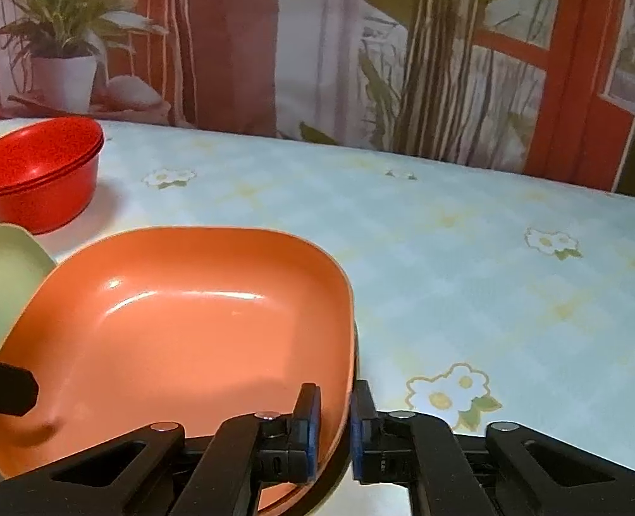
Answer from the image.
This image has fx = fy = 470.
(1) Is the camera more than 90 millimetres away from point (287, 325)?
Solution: yes
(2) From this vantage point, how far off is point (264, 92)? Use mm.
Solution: 535 millimetres
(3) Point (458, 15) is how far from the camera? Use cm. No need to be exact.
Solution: 41 centimetres
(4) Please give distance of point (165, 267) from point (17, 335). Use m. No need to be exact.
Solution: 0.08 metres
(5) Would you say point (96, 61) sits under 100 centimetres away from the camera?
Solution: yes
